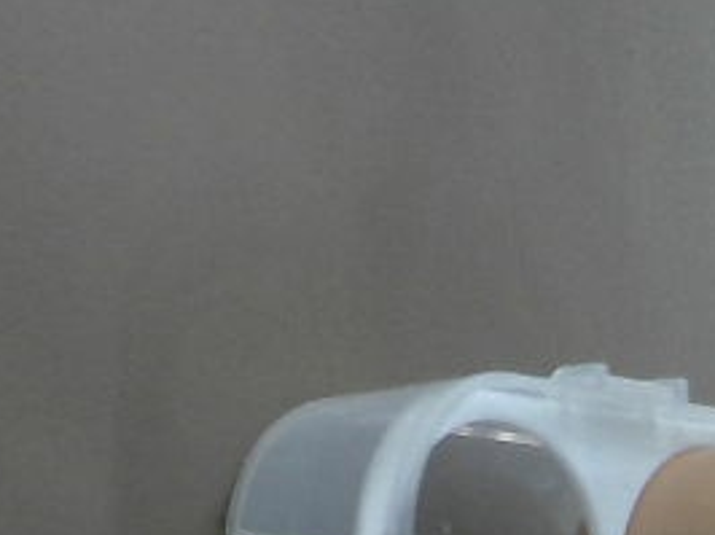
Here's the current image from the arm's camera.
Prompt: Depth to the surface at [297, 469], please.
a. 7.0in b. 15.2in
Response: a

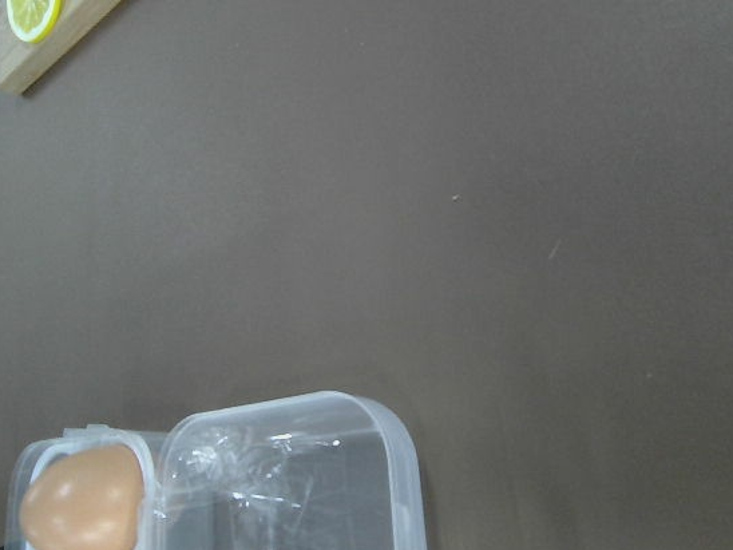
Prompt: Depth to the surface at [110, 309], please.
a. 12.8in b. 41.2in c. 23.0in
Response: a

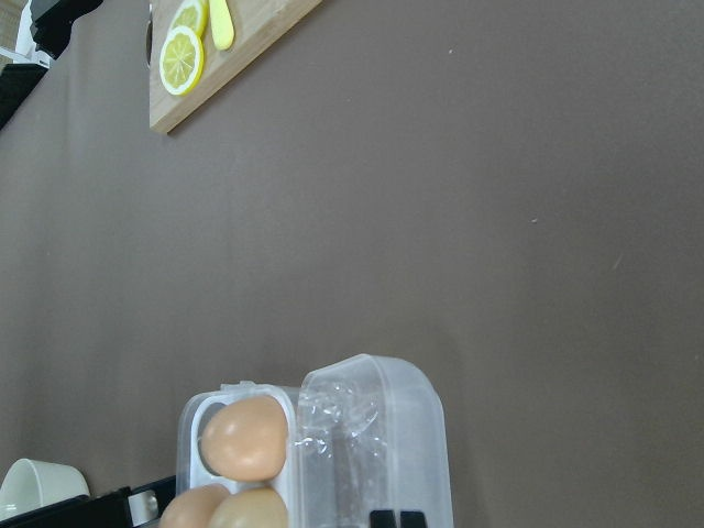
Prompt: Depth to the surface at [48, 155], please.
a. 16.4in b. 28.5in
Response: b

